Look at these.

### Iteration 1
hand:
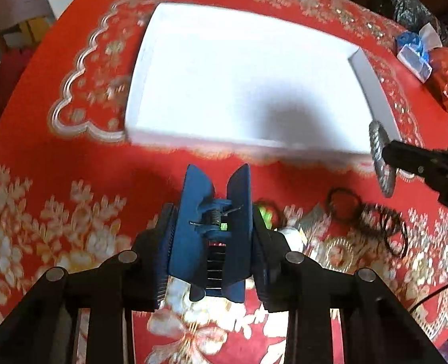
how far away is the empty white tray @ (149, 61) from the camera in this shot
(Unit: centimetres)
26.0 cm.
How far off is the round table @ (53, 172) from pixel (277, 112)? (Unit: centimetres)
25.3 cm.

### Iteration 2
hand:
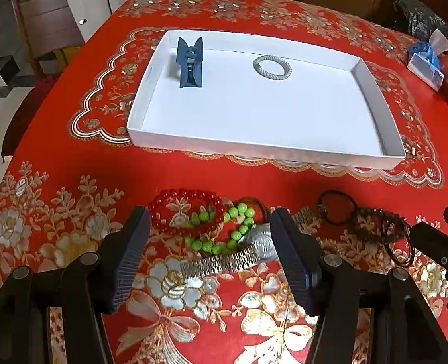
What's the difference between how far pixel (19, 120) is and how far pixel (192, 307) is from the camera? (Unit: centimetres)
44.8 cm.
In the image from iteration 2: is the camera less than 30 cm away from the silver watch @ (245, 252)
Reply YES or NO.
YES.

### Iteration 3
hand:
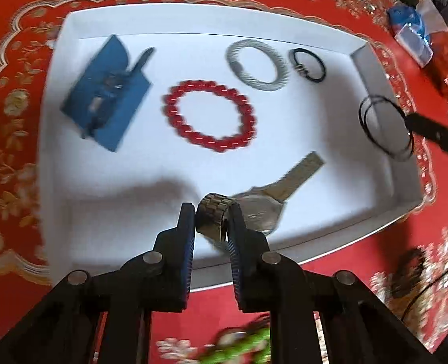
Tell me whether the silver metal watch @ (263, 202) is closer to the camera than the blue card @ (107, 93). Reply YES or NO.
NO.
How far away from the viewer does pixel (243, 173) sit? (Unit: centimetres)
18.4 cm.
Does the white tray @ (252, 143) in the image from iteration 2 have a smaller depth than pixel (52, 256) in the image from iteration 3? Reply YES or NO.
NO.
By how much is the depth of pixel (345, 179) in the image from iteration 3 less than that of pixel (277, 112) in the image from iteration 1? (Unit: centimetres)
5.9 cm.

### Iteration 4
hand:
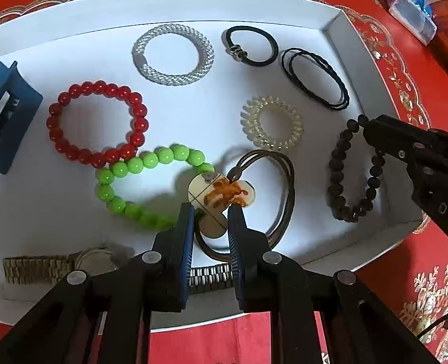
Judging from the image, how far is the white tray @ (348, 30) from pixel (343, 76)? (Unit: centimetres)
4.7 cm.
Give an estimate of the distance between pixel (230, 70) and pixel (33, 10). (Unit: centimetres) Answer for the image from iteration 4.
21.3 cm.
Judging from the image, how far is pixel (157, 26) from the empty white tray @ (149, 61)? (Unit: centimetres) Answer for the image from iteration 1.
6.2 cm.
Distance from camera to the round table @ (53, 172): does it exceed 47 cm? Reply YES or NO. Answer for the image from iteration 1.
NO.
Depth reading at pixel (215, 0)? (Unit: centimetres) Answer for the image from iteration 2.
46.6 cm.
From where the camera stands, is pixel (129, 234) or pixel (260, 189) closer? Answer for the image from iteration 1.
Pixel (129, 234).
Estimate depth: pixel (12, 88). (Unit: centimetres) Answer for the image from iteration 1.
52.8 cm.
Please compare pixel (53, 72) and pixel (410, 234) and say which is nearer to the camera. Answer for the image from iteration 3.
Pixel (53, 72).
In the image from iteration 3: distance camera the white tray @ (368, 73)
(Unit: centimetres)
25.3 cm.
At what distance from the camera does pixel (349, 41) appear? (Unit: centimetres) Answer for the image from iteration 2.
42.8 cm.
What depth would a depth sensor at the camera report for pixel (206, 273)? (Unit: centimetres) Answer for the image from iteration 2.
21.2 cm.
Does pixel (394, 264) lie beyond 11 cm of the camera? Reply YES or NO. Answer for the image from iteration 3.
YES.
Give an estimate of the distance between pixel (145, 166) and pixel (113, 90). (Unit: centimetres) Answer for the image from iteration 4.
5.6 cm.
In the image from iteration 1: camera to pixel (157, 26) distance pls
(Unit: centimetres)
27.1 cm.
